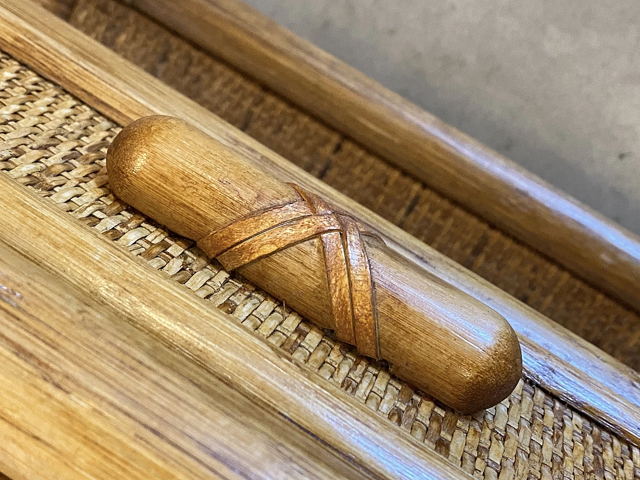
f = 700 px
the spot at x=413, y=408 camera distance - 162 mm
the spot at x=154, y=408 distance from lens - 130 mm
the wooden rod at x=299, y=269 camera distance - 157 mm
direct distance the spot at x=154, y=408–the wooden rod at x=299, y=269 - 45 mm
straight-line distance the spot at x=55, y=187 to the spot at x=357, y=360 - 81 mm
the spot at x=357, y=360 z distance from camera - 165 mm
the spot at x=55, y=187 observed depth - 163 mm
